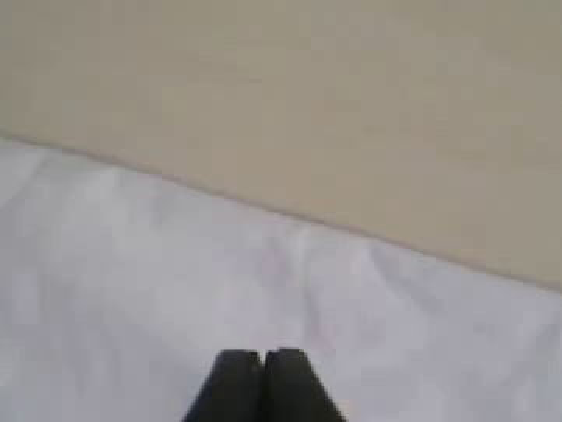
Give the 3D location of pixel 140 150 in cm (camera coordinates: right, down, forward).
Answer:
(-5.7, -2.5, 30.8)

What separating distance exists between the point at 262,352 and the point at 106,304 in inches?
2.51

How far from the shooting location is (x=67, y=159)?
1.029 feet

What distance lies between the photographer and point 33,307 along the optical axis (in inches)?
11.82

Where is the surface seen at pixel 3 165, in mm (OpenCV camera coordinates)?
(-116, -19, 319)

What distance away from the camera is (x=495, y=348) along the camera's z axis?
0.266 meters

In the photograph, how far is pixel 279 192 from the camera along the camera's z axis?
0.962 feet

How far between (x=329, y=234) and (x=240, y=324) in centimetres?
4.7

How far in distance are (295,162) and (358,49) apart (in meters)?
0.051

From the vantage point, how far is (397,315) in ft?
0.902

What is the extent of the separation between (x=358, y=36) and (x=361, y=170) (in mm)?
54

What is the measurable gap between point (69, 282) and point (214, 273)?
0.059 meters

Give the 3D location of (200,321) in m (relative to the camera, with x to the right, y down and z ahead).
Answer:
(-0.030, 0.041, 0.285)

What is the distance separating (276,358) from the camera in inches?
4.44

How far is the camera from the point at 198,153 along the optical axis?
30.3 centimetres

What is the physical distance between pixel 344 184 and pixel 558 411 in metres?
0.106

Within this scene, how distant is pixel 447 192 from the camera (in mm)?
281

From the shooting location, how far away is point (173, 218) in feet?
0.978
